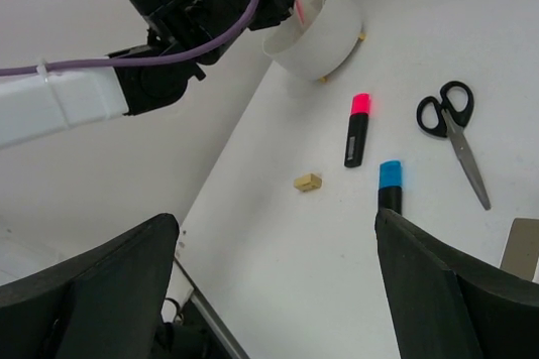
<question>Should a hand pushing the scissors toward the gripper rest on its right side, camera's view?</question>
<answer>yes</answer>
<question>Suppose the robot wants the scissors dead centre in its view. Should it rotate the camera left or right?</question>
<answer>right</answer>
